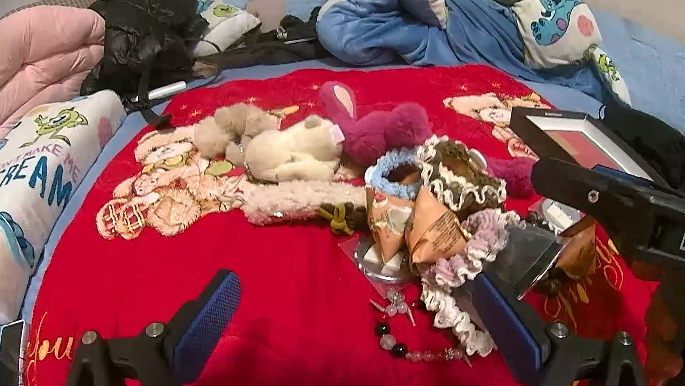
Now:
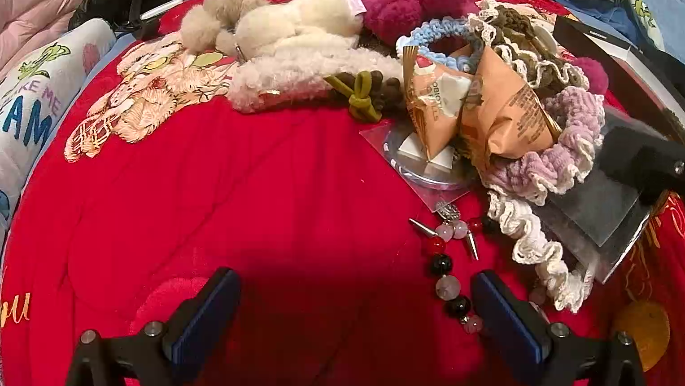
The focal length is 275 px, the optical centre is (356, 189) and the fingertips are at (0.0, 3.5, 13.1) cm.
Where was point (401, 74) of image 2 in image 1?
[366, 205]
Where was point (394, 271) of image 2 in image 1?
[360, 335]
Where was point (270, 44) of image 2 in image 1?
[272, 168]
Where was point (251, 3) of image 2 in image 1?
[254, 120]
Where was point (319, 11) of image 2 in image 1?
[309, 141]
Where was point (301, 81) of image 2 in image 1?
[298, 209]
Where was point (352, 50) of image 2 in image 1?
[333, 183]
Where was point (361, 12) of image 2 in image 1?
[341, 141]
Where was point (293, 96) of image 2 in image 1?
[292, 218]
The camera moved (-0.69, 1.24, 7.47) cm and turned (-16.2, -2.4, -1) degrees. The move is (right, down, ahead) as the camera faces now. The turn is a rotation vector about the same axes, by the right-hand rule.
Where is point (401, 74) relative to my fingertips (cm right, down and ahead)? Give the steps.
Match in image 1: (366, 205)
Lens distortion: too large to triangulate
Depth by eye ≈ 14.3 cm
Right of the camera ≈ 2.6 cm
Down from the camera ≈ -6.4 cm
Offset = (right, down, depth) − fingertips = (2.6, -6.4, 14.3) − (0.0, 3.5, 13.1) = (2.6, -9.9, 1.2) cm
Would the fingertips close on that exact spot? no
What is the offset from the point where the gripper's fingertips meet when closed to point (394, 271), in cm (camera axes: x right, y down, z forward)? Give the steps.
Match in image 1: (360, 335)
Lens distortion: large, but it has little effect on this depth
With the camera's turn undone = (360, 335) rotated by (16.2, 2.4, 1) degrees = (369, 247)
Shift in x = 369 − 394 = -25 px
Pixels from centre = 369 − 356 = 13 px
Depth = (focal length × move right − pixels from centre × move ahead) / shift = (275 × (-0.69) − 13 × 7.47) / (-25) = (-189.75 − 97.11) / (-25) = -286.86 / (-25) = 11.5 cm
Right of the camera = (x − centre x) × depth / focal length = (394 − 356) × 11.5 / 275 = 1.6 cm
Down from the camera = (y − centre y) × depth / focal length = (271 − 189) × 11.5 / 275 = 3.4 cm
Offset = (right, down, depth) − fingertips = (1.6, 3.4, 11.5) − (0.0, 3.5, 13.1) = (1.6, -0.1, -1.6) cm
Would the fingertips close on that exact spot? yes
